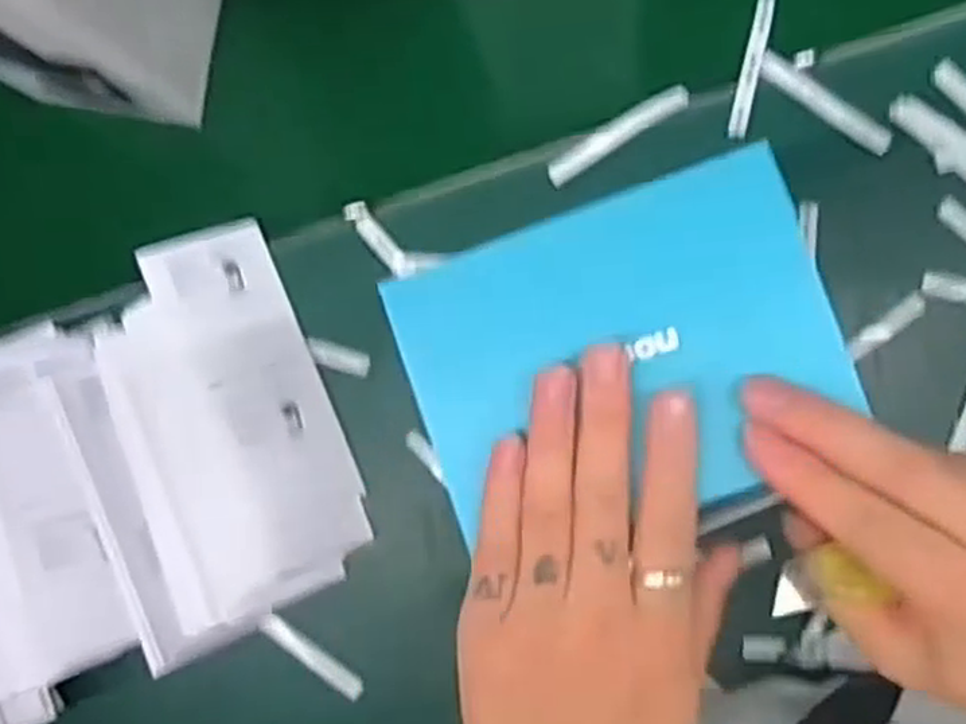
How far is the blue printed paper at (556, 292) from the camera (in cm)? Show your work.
Endpoints: (432, 447), (829, 301)
Real size ≈ 15.0 cm
Size in the image = √((829 − 432)² + (447 − 301)²) = 423 px
Focal length ≈ 990 px
Depth = focal length × real size ÷ size in the image = 990 × 15.0 ÷ 423 = 35.1 cm
